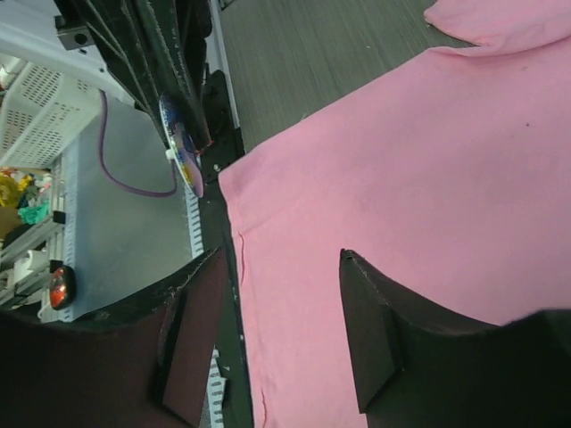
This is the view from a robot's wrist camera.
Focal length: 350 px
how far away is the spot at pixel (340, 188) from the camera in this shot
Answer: 41.7 centimetres
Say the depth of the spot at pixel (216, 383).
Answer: 44.7 centimetres
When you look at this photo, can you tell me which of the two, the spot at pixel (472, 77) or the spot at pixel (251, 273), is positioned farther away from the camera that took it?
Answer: the spot at pixel (251, 273)
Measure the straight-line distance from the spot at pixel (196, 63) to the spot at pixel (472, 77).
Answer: 30.9 centimetres
